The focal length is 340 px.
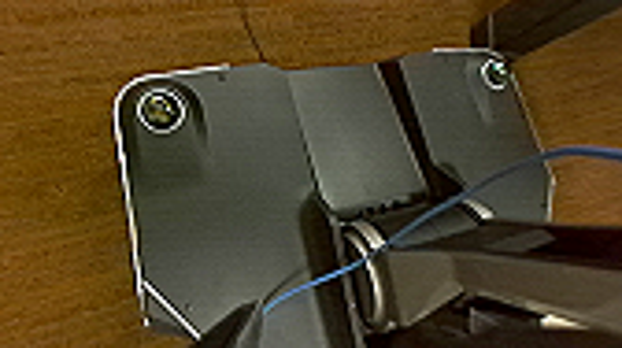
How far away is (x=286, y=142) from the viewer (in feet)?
1.476

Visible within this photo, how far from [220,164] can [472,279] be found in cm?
30.3

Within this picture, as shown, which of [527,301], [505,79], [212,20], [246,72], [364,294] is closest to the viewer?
[527,301]

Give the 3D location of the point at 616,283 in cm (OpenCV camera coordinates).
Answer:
(15.9, 5.7, 17.4)

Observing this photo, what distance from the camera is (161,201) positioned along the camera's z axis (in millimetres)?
396

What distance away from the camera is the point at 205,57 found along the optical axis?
71.6 centimetres

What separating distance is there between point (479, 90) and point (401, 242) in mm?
361

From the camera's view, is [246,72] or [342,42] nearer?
[246,72]

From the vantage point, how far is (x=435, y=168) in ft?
1.666

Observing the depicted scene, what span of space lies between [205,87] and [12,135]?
371 millimetres

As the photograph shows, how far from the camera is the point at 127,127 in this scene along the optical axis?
0.398 m

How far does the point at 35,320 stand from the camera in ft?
1.741

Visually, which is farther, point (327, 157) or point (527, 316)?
point (327, 157)

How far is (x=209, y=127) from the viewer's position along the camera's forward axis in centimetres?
42.8

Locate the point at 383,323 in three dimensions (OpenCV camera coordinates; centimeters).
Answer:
(7.6, 15.7, 35.0)

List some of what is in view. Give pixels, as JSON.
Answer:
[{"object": "thin blue cable", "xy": [460, 198]}]

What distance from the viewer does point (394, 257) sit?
0.327 m

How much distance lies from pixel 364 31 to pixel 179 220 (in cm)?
65.2
